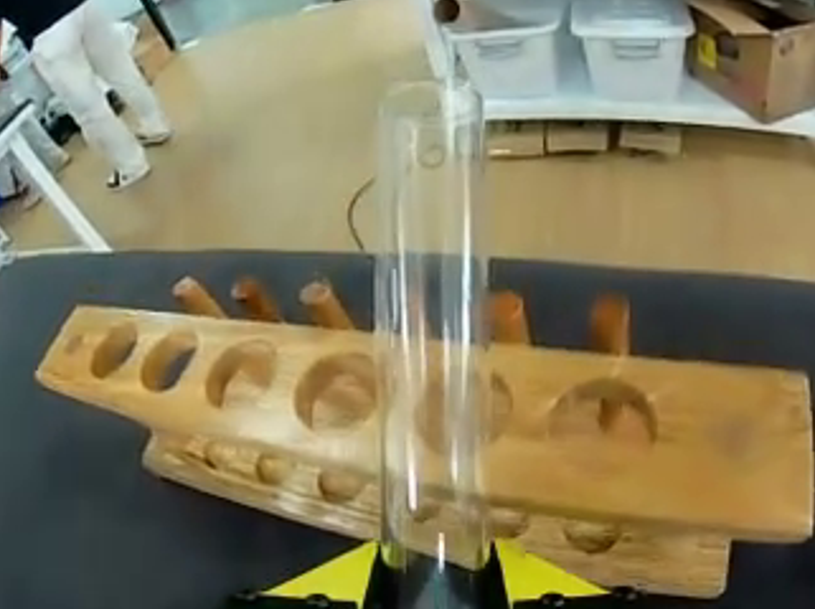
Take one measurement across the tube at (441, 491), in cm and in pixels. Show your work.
Real size ≈ 2.0 cm
Endpoints: (382, 493), (479, 491)
Apparent size = sqrt((479 - 382)^2 + (493 - 491)^2) = 97 px
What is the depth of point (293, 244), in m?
1.578
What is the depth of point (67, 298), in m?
0.327
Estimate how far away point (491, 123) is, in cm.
152.7
